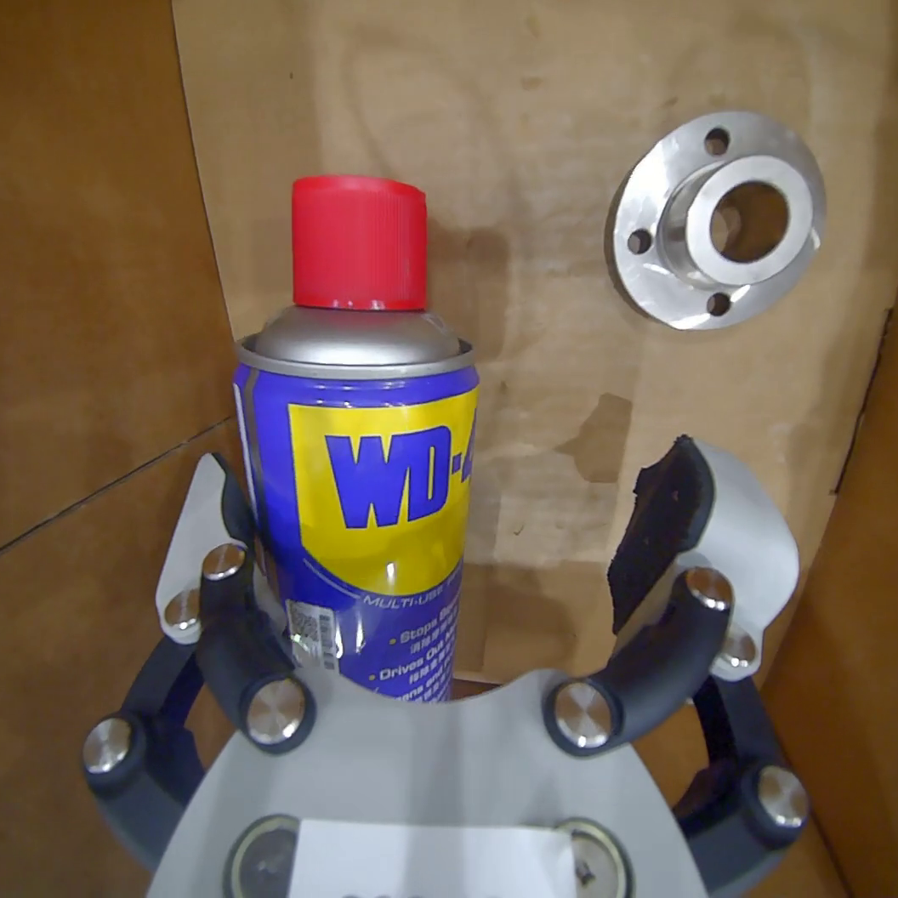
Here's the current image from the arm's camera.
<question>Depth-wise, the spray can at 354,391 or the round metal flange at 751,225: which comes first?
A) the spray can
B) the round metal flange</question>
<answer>A</answer>
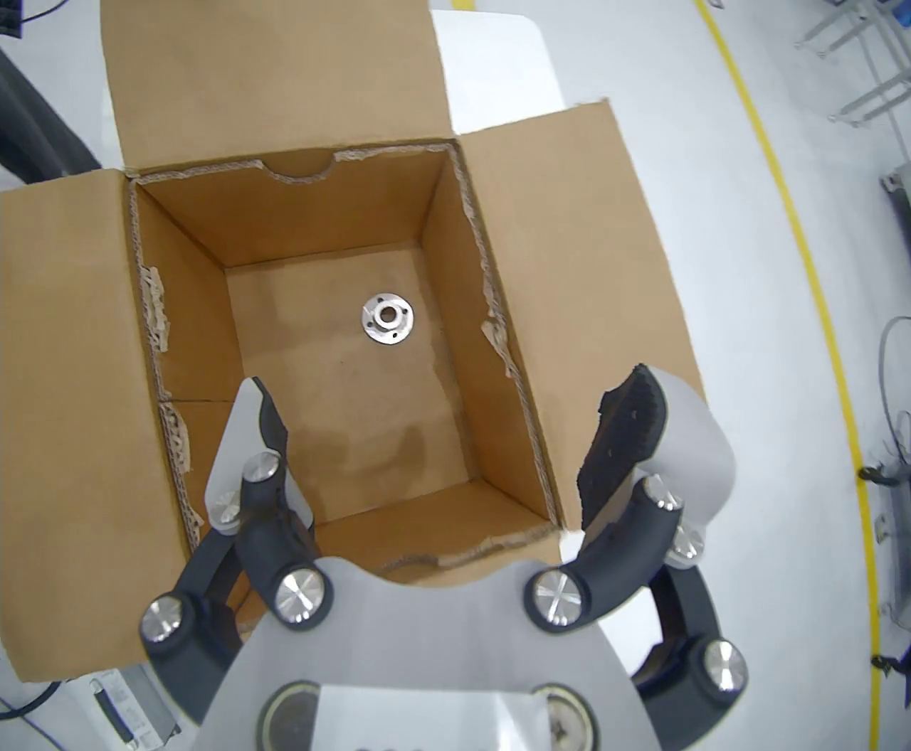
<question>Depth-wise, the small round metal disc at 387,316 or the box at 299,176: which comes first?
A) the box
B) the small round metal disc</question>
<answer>A</answer>
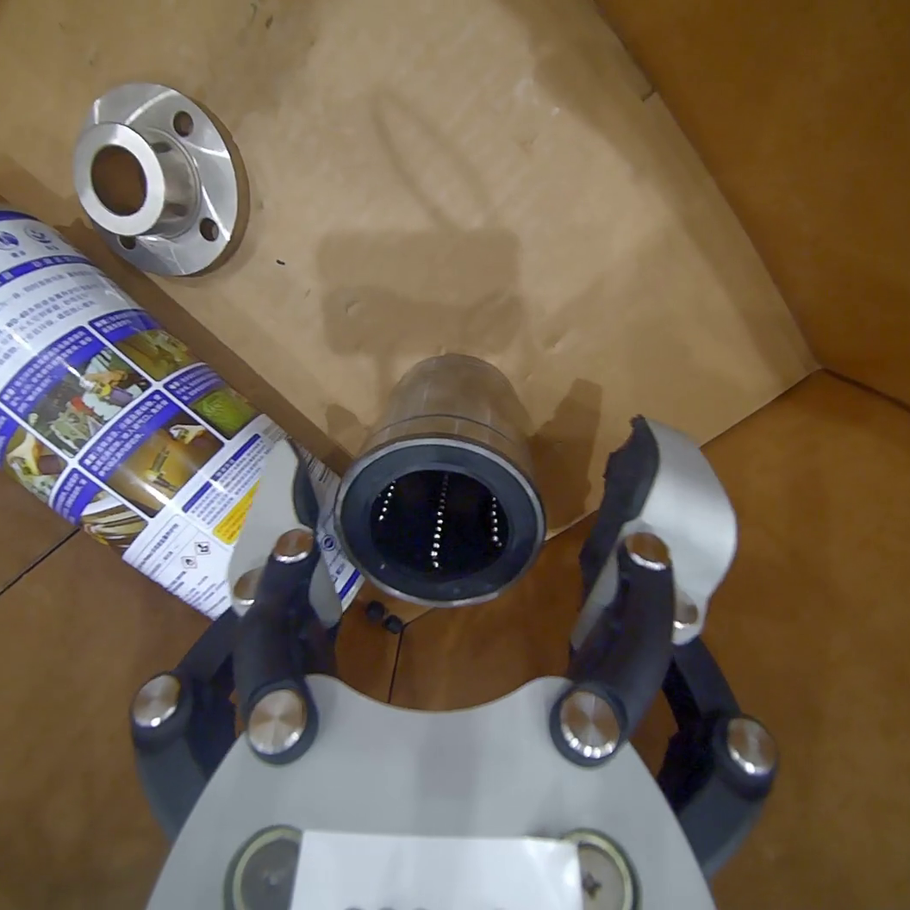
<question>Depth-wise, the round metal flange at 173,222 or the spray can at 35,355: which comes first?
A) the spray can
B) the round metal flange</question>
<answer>A</answer>
